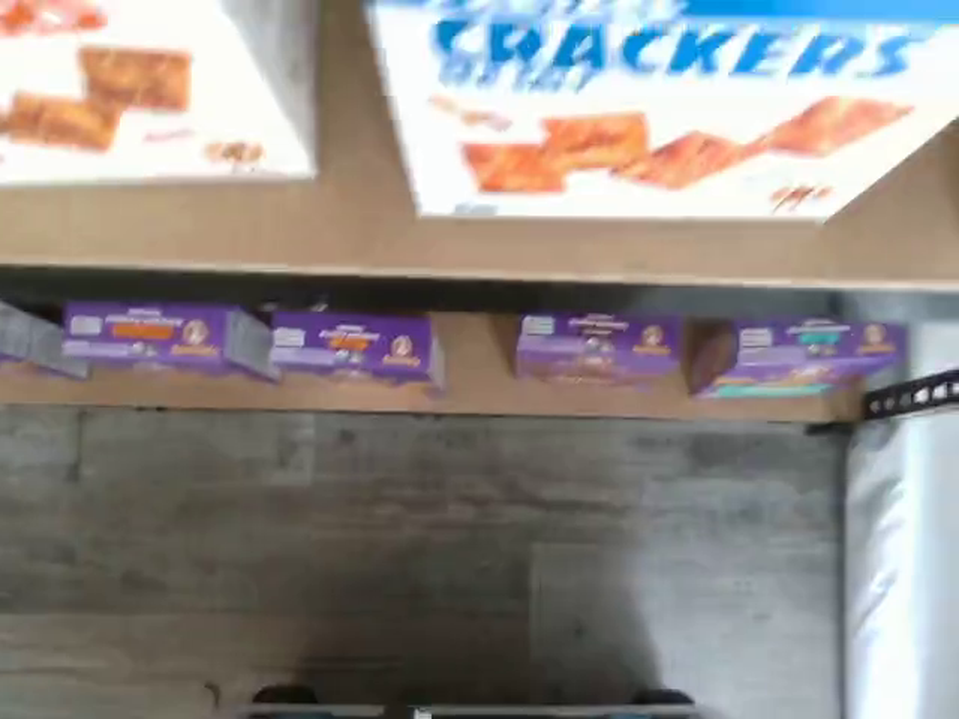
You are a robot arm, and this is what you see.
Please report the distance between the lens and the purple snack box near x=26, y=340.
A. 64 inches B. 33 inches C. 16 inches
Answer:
B. 33 inches
